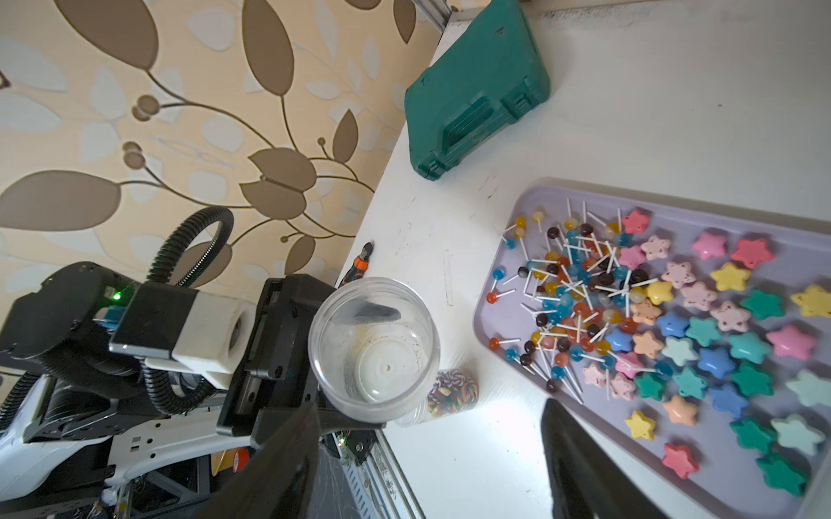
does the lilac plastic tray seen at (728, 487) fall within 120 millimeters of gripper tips Nope.
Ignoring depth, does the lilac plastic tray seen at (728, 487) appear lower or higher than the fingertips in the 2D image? Lower.
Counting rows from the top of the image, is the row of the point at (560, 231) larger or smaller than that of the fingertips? Smaller.
